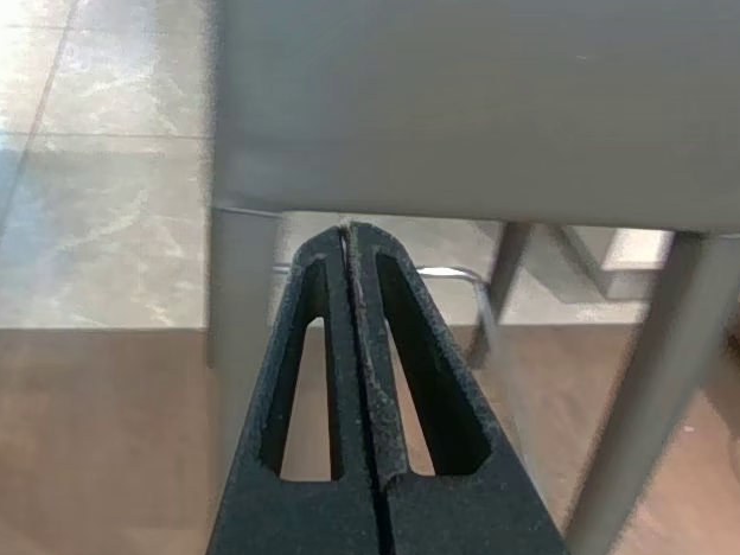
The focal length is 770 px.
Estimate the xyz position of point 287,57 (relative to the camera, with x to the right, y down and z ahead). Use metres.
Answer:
(-0.045, -0.118, 0.409)

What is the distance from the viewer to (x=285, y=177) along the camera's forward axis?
45.5 cm

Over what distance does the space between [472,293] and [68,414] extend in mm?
670

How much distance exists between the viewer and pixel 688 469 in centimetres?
107.0

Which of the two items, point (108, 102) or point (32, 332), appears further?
point (108, 102)

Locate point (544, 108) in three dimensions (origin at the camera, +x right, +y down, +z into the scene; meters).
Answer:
(0.098, -0.096, 0.449)

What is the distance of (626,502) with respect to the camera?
2.274ft

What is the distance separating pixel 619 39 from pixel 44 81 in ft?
5.226

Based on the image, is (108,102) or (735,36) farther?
(108,102)

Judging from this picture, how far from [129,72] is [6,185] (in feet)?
1.833

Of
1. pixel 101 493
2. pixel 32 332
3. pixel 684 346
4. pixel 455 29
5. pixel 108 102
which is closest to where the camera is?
pixel 455 29

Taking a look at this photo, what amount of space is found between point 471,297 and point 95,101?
96.0 cm

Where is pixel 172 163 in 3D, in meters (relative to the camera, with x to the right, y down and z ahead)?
(-0.397, -0.228, 1.499)

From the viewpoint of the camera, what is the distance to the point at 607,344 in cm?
124.5

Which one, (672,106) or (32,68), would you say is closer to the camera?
(672,106)

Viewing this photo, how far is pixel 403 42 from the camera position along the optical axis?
41.2 cm

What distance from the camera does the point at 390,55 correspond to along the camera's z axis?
416mm

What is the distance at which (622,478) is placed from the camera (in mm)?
679

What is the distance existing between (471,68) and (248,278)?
0.193 metres

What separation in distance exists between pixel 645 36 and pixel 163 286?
915 millimetres

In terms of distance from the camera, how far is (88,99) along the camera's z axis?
1.662 m

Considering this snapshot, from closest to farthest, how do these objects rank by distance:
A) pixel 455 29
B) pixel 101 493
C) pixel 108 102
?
pixel 455 29, pixel 101 493, pixel 108 102

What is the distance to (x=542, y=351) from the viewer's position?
47.74 inches
